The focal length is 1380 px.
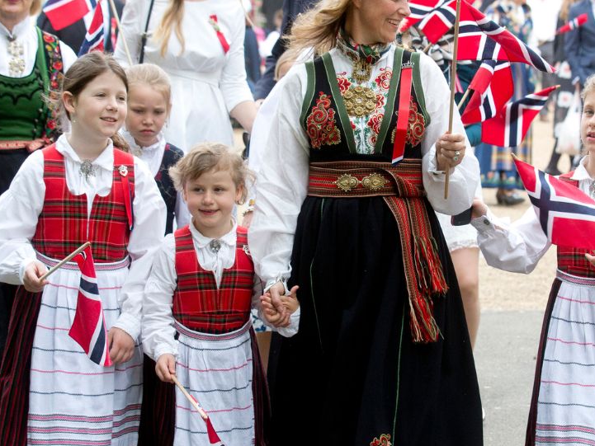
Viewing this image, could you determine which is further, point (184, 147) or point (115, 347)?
point (184, 147)

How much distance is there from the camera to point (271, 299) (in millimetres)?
4523

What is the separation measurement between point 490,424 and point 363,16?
2.78 meters

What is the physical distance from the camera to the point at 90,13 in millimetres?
6893

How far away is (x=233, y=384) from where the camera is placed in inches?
191

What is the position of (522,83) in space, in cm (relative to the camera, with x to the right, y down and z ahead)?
(228, -141, 1383)

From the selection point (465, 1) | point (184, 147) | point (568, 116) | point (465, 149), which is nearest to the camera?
point (465, 149)

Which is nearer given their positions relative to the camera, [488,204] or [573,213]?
[573,213]

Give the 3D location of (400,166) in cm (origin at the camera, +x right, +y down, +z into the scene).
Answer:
(35, -19, 460)

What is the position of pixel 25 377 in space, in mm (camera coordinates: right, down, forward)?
(-954, 546, 4881)

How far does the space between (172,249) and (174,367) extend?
44 centimetres

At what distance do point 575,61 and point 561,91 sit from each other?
0.35 metres

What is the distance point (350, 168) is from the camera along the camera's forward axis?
4.59m

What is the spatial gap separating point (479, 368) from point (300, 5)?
243 centimetres

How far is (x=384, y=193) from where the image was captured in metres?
4.60

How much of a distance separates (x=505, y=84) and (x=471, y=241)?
1022 millimetres

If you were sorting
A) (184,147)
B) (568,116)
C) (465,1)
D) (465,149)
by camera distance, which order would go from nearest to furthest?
(465,149) < (465,1) < (184,147) < (568,116)

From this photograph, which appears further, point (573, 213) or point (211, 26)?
point (211, 26)

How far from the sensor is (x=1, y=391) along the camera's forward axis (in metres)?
4.97

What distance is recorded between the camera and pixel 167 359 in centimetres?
467

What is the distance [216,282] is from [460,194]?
926 mm

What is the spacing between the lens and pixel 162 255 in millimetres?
4869

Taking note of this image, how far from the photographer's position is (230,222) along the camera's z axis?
495 cm
